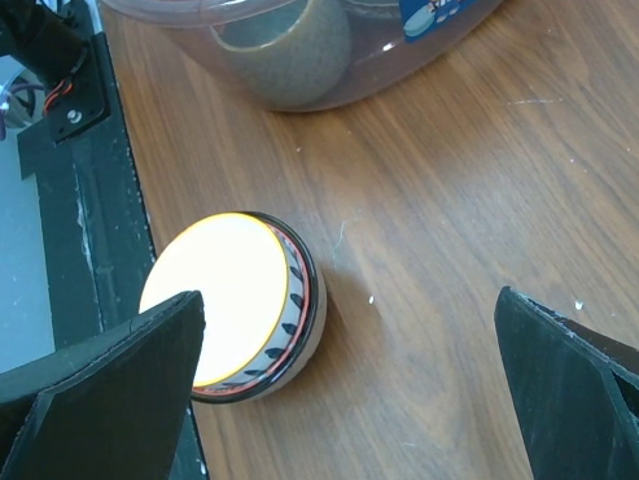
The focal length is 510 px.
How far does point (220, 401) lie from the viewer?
313 millimetres

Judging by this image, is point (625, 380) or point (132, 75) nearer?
point (625, 380)

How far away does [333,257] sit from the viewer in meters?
0.397

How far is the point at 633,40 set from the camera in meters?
0.366

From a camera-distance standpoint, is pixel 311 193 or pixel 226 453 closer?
pixel 226 453

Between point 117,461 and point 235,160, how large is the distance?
0.388 m

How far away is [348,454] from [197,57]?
31.4cm

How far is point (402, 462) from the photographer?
32.9 centimetres

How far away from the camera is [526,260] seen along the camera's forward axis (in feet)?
1.123

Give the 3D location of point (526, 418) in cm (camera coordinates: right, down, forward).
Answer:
(5.0, 4.3, 12.0)

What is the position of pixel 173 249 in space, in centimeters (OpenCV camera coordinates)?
(-9.8, 0.7, 34.8)

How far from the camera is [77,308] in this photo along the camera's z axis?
18.43 inches

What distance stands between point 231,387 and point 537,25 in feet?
1.180

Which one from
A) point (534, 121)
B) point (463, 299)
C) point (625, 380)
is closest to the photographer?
point (625, 380)

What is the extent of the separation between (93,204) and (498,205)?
1.238ft

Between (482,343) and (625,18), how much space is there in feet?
0.897

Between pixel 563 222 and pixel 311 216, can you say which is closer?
pixel 563 222

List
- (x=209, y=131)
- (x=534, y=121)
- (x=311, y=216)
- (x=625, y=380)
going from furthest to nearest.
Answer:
(x=209, y=131), (x=311, y=216), (x=534, y=121), (x=625, y=380)

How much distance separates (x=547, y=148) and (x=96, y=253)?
40.0 cm

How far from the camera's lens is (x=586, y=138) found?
35.5 centimetres

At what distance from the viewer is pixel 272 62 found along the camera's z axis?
1.242 ft

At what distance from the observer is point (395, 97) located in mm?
427

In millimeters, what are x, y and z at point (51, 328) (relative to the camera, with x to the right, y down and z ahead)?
(-241, 80, 472)
